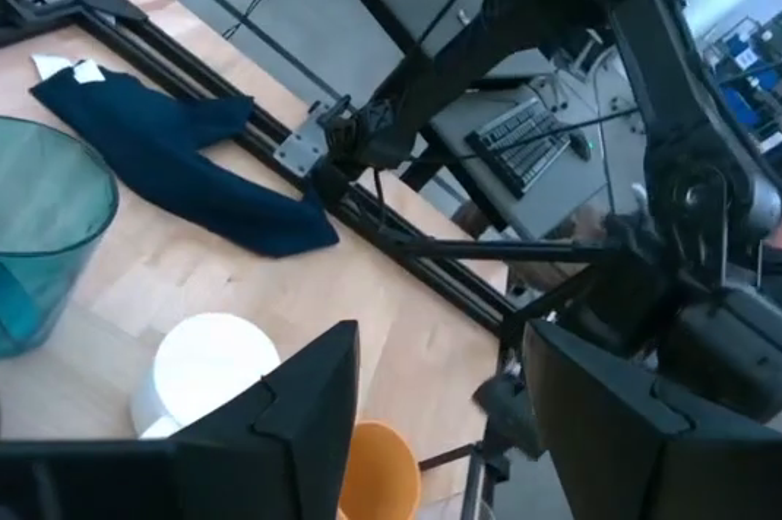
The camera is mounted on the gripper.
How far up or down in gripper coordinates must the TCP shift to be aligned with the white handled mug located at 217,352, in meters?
down 0.115

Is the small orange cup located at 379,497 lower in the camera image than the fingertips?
yes

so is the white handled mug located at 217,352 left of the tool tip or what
yes

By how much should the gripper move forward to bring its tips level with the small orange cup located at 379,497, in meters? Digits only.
0.187

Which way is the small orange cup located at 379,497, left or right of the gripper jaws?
left

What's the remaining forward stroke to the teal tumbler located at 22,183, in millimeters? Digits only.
181

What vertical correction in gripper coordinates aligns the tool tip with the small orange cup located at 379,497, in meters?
down 0.244

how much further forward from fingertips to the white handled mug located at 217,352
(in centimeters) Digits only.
18.8

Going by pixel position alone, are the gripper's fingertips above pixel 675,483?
yes

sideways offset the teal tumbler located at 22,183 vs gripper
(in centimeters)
left 23.7

